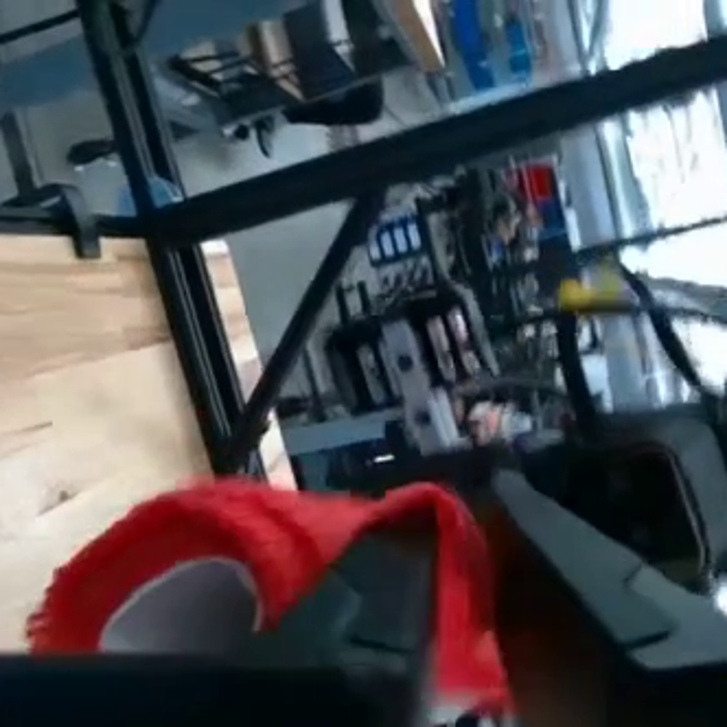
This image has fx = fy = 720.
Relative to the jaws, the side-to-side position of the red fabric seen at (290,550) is 24 mm left.
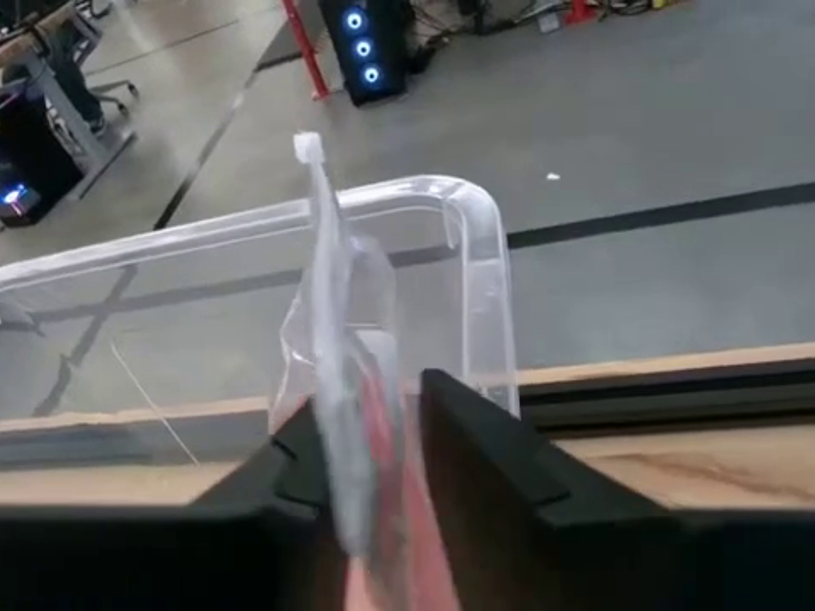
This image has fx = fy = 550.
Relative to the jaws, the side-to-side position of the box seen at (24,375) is 177 mm left.
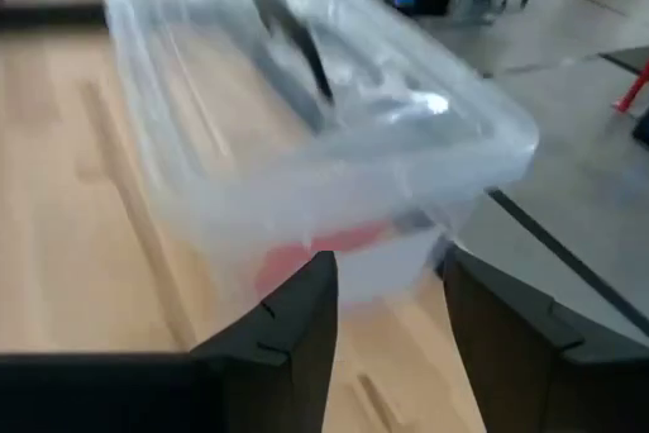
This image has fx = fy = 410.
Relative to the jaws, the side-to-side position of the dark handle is 59 mm left.
